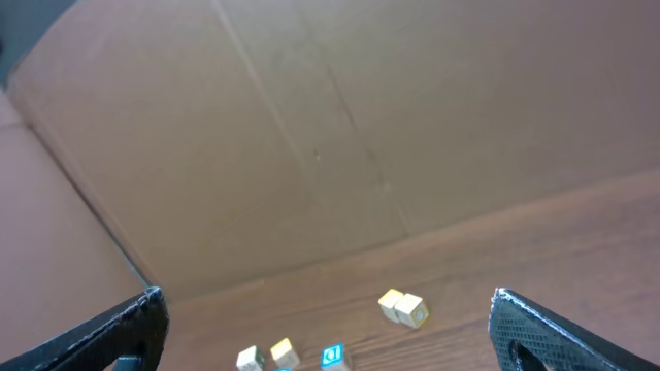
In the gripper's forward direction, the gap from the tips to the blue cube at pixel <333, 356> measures 23.2 centimeters.
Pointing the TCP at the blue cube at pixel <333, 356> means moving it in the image down.
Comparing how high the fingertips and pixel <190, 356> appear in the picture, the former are higher.
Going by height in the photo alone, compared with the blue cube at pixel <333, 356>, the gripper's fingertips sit higher.
